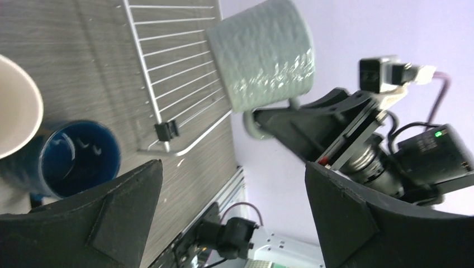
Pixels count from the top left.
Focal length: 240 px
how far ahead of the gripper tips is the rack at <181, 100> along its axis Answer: 32.6 cm
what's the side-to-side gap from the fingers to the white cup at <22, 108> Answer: Left: 17.9 cm
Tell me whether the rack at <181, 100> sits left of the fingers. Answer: Yes
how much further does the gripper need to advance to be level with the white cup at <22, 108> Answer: 6.5 cm
